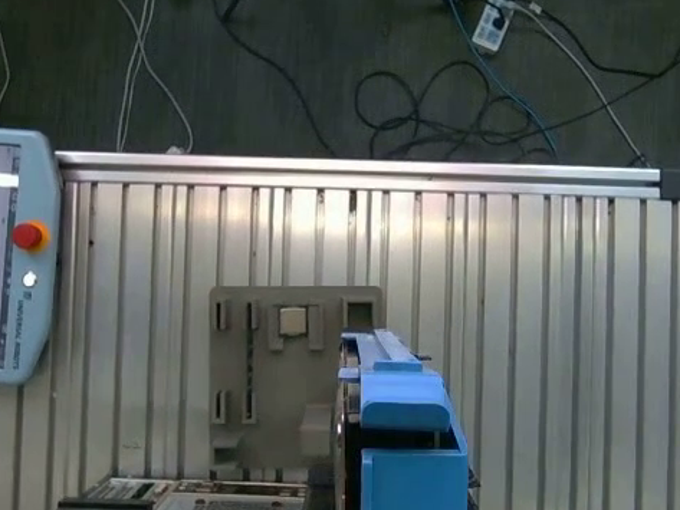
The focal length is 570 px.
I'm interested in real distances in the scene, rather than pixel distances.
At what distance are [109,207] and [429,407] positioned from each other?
67.2 cm

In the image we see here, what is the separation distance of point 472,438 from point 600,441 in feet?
0.52

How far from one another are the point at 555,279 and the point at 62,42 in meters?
1.50

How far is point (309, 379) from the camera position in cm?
68.2

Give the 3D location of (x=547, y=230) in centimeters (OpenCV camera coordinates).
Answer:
(25.5, -3.0, 69.9)

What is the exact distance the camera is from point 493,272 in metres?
0.70

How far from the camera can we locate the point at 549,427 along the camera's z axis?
68.5 cm

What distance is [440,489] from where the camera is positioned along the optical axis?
0.11 metres

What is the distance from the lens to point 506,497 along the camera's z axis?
0.68m

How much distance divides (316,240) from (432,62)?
104.9 cm

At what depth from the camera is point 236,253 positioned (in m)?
0.70

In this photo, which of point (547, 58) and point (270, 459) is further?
point (547, 58)

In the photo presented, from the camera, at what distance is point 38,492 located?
686 mm

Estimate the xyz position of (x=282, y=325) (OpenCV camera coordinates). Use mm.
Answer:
(-68, 84, 675)

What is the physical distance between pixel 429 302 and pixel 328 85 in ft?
3.38

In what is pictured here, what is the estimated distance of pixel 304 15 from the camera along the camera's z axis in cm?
158.4

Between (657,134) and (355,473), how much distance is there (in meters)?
1.73

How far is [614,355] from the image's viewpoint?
68.9 cm

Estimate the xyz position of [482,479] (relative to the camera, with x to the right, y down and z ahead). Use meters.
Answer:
(0.173, 0.273, 0.682)

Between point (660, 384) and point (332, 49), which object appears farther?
point (332, 49)
